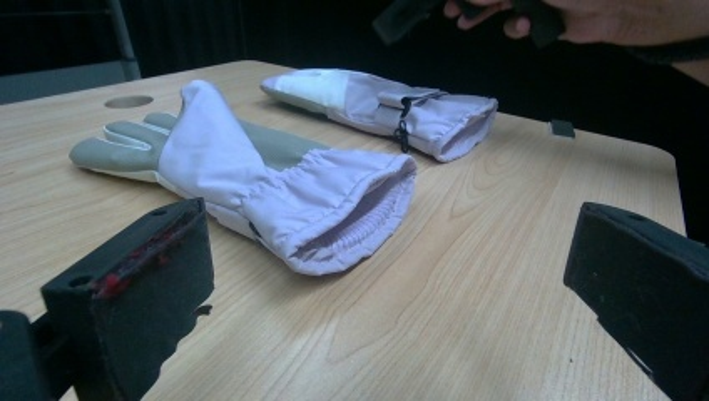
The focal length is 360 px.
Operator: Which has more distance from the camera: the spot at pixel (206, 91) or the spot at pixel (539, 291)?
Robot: the spot at pixel (206, 91)
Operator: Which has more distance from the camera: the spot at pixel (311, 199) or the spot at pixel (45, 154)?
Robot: the spot at pixel (45, 154)
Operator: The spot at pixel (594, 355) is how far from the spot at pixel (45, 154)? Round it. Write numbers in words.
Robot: thirty-nine centimetres
